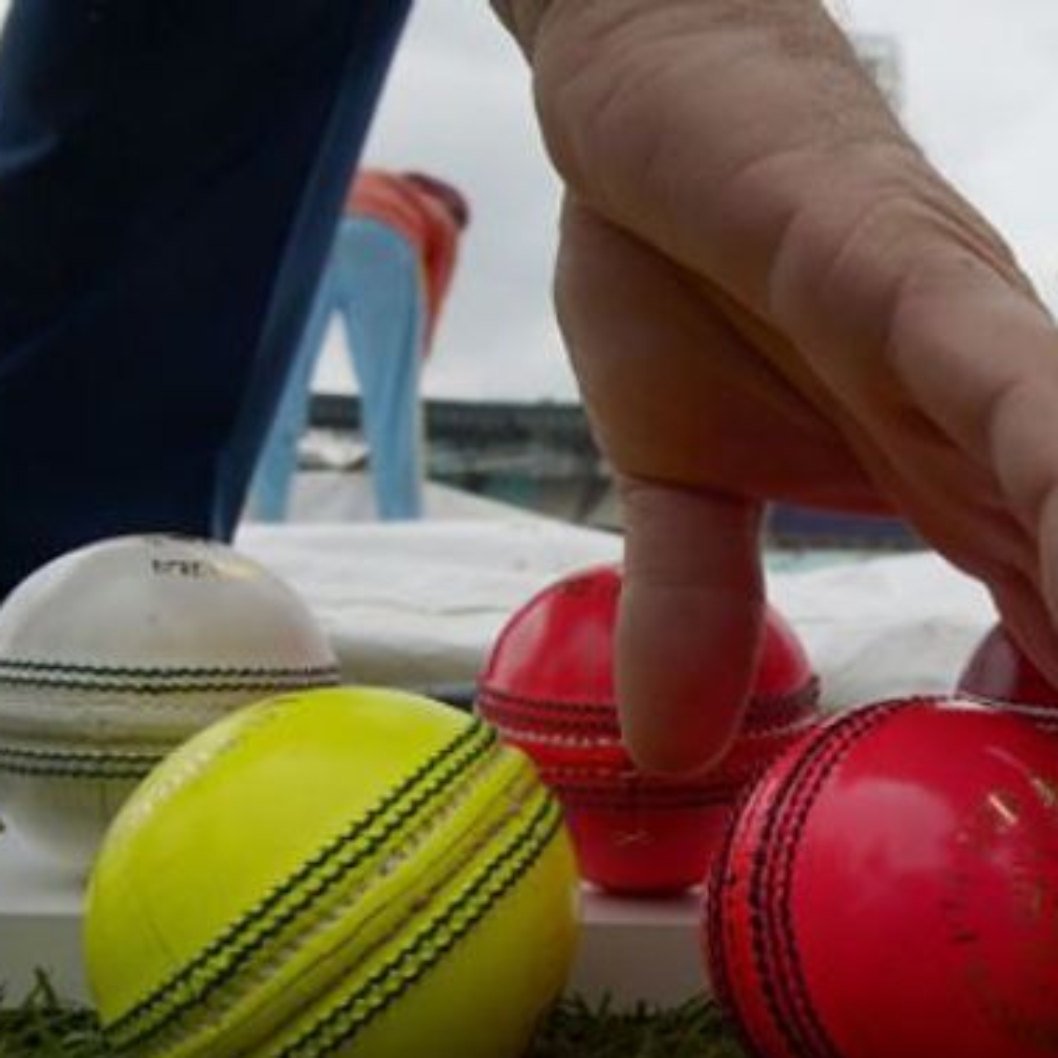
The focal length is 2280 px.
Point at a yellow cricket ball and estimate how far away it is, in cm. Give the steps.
Pixel: (331, 913)
Opposite edges: (96, 992), (566, 841)
Size in pixels = sqrt((566 - 96)^2 + (992 - 841)^2) = 494 px
Real size ≈ 7.9 cm
Depth = focal length * real size / size in pixels = 2280 * 7.9 / 494 = 36.5 cm
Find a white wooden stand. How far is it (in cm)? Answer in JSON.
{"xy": [617, 969], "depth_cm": 44.1}
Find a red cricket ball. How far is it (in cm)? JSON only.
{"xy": [925, 919], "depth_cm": 36.0}
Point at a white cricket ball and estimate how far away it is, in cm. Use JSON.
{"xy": [121, 675], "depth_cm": 46.2}
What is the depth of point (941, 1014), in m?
0.357
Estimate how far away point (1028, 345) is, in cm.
35.0
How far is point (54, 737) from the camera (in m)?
0.459
